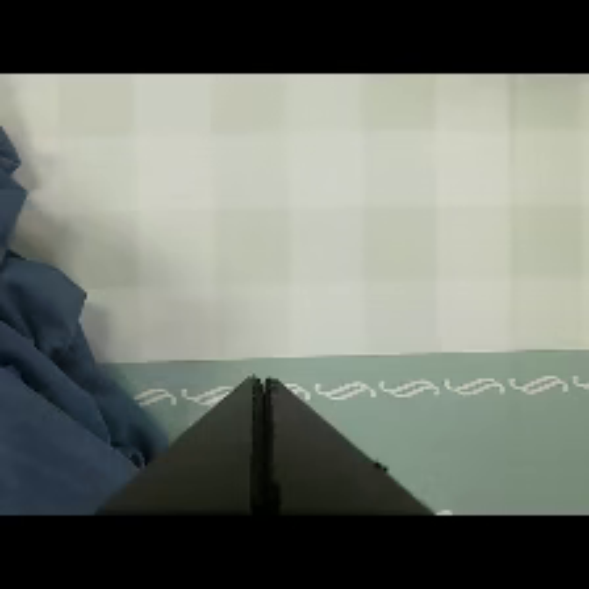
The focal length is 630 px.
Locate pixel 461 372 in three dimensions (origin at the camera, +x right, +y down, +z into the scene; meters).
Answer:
(0.099, 0.036, 0.335)

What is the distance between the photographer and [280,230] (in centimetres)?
32.9

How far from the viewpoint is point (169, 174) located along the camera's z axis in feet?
1.07

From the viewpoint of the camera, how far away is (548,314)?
33.6cm

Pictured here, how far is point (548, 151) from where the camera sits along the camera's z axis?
33.5cm

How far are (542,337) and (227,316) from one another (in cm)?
16.8

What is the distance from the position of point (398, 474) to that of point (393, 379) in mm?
50

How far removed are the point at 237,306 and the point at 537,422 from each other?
0.17 m

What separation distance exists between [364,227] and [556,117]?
118 mm

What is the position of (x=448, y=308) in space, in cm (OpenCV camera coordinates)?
(9.2, 0.2, 33.4)

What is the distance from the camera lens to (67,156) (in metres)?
0.32

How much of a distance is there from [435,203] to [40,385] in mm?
216

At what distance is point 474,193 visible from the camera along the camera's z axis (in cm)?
33.3

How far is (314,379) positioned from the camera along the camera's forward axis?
13.02 inches

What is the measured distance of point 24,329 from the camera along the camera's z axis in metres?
0.29

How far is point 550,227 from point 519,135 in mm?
52

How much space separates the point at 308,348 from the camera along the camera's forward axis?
0.33 m

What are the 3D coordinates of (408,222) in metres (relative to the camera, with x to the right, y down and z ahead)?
(0.071, -0.043, 0.332)
